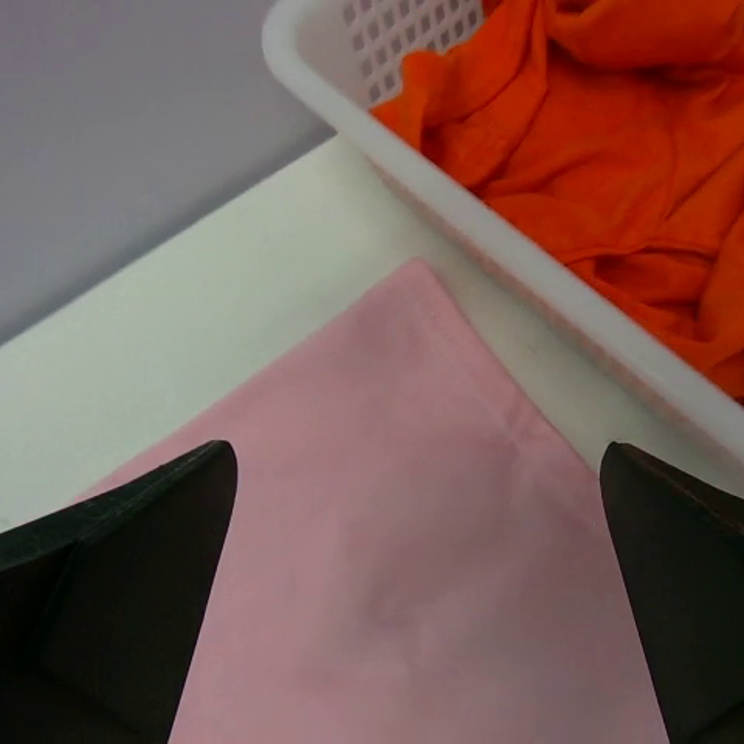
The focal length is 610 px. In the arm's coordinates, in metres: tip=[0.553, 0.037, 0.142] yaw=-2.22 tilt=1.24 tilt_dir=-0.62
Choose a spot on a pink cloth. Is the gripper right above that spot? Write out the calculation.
Pink cloth: pixel (419, 588)
Going straight down, the gripper lands at: (439, 521)
Error right in the image ≈ -0.010 m
Error up in the image ≈ -0.029 m
Image right, in the arm's axes = (cos(yaw), sin(yaw)) = (cos(-2.22), sin(-2.22)) = (-0.605, -0.797)
Image up, in the arm's axes = (-sin(yaw), cos(yaw)) = (0.797, -0.605)
Move = error right * image right + error up * image up = -0.010 * (-0.605, -0.797) + (-0.029) * (0.797, -0.605) = (-0.017, 0.026) m
Goal = tip + move = (0.553, 0.037) + (-0.017, 0.026) = (0.536, 0.063) m
Length of the move = sqrt((-0.017)^2 + 0.026^2) = 0.031 m
Lined up (within 0.02 m)? 0.031 >= 0.02, so no
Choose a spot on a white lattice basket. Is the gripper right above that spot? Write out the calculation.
White lattice basket: pixel (337, 53)
Going straight down, the gripper lands at: (439, 521)
Error right in the image ≈ -0.038 m
Error up in the image ≈ 0.196 m
Image right, in the arm's axes = (cos(yaw), sin(yaw)) = (cos(-2.22), sin(-2.22)) = (-0.605, -0.797)
Image up, in the arm's axes = (-sin(yaw), cos(yaw)) = (0.797, -0.605)
Move = error right * image right + error up * image up = -0.038 * (-0.605, -0.797) + 0.196 * (0.797, -0.605) = (0.179, -0.088) m
Goal = tip + move = (0.553, 0.037) + (0.179, -0.088) = (0.732, -0.051) m
Length of the move = sqrt(0.179^2 + (-0.088)^2) = 0.199 m
Lined up (within 0.02 m)? 0.199 >= 0.02, so no
